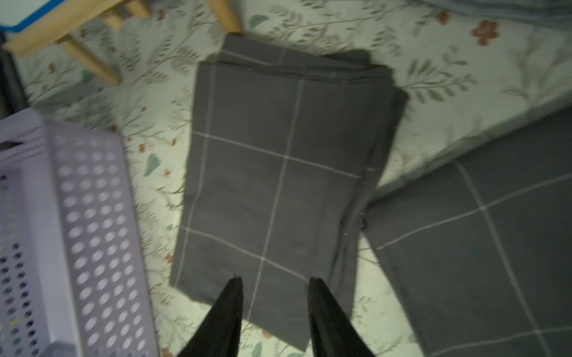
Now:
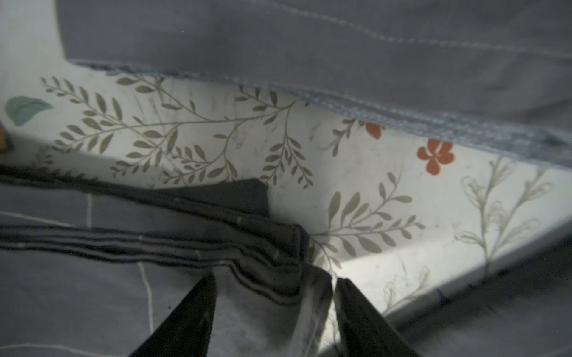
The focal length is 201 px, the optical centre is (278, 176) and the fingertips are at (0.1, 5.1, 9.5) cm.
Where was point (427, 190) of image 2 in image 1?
[479, 56]
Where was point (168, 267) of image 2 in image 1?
[316, 81]
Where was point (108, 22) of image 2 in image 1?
out of view
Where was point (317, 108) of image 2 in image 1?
[408, 10]
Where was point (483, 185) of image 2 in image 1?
[522, 51]
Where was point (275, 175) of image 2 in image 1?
[377, 49]
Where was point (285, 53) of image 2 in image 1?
out of view
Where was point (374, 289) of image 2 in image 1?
[437, 130]
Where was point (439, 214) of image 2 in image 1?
[488, 73]
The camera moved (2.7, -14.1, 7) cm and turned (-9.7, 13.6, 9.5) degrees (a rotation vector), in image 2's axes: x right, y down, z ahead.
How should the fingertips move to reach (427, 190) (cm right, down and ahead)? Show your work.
In image 1: (479, 56)
Lens distortion: small, but non-square pixels can throw off triangulation
Estimated depth ≈ 9.6 cm
Right of the camera = (x − centre x) × depth ÷ focal length = (427 − 278) × 9.6 ÷ 201 = 7.1 cm
Down from the camera = (y − centre y) × depth ÷ focal length = (190 − 176) × 9.6 ÷ 201 = 0.7 cm
Offset = (right, down, depth) − fingertips = (7.1, 0.7, 9.6) − (0.1, 5.1, 9.5) = (7.0, -4.4, 0.1) cm
If I closed now, would that point be between the fingertips? no
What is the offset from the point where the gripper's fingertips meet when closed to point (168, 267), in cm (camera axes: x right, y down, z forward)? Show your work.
In image 1: (316, 81)
Lens distortion: small, but non-square pixels can throw off triangulation
Estimated depth ≈ 9.6 cm
Right of the camera ≈ -5.3 cm
Down from the camera ≈ 4.1 cm
Offset = (right, down, depth) − fingertips = (-5.3, 4.1, 9.6) − (0.1, 5.1, 9.5) = (-5.4, -1.0, 0.1) cm
If I closed now, would that point be between the fingertips? no
